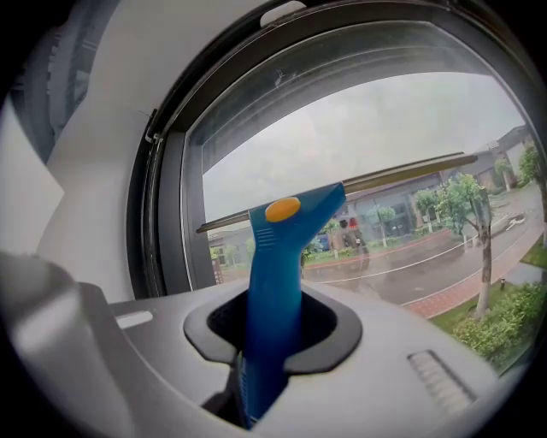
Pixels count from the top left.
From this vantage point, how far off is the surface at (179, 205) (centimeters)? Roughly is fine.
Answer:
26
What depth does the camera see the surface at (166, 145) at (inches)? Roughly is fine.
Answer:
10
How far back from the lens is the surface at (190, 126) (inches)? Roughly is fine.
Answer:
12
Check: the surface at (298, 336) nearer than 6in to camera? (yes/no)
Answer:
yes
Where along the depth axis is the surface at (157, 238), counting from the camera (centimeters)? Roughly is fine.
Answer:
21
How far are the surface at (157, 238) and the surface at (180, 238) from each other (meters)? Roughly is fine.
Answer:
0.05
